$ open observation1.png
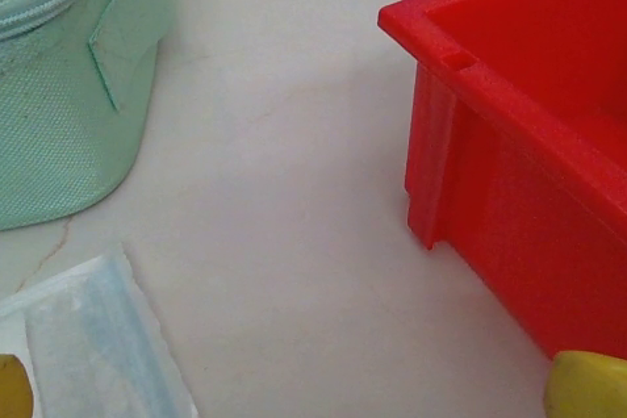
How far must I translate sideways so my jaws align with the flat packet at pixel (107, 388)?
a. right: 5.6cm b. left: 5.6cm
b
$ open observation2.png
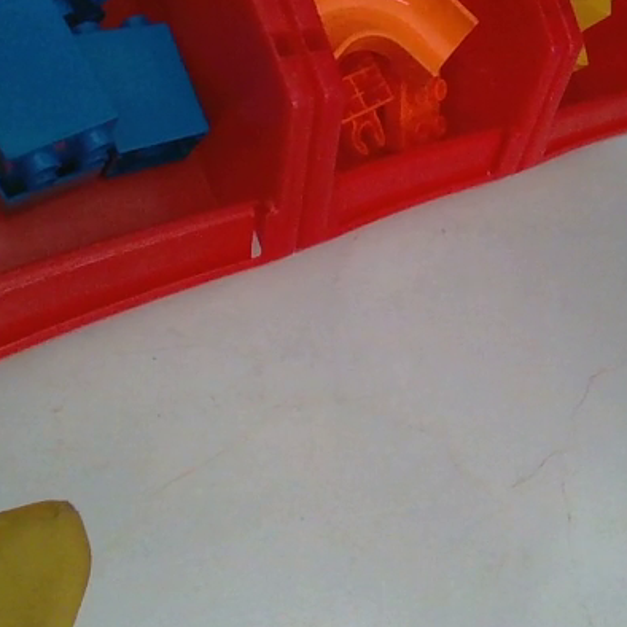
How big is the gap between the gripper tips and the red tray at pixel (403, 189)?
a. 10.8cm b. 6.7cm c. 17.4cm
c
